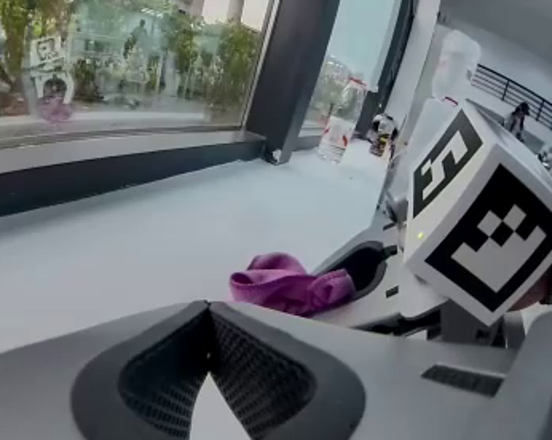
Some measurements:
Query: The point at (279, 361) is how far from the camera? Answer in a sentence.
Result: Its depth is about 7.3 centimetres.
Query: The point at (334, 203) is further than the point at (117, 386) by how much? Tell me briefly.
Result: By about 47.8 centimetres.
Query: Report the depth value at the cloth at (291, 286). Tell me briefly.
Result: 17.9 centimetres.
Query: Need depth of the point at (300, 121) from the camera. Tell me briefly.
Result: Maybe 56.0 centimetres.
Query: I need to know if the point at (323, 303) is closer than 30 centimetres to the camera.
Result: yes
Query: how far is it the cloth at (291, 286) to the point at (117, 386)
Tell me briefly.
Result: Close to 14.1 centimetres.
Query: What distance is the point at (40, 308) from the camera at? Answer in a sentence.
Result: The point at (40, 308) sits about 12.3 centimetres away.
Query: distance from camera to the point at (398, 196)? Tell me briefly.
Result: Estimated at 16.1 centimetres.
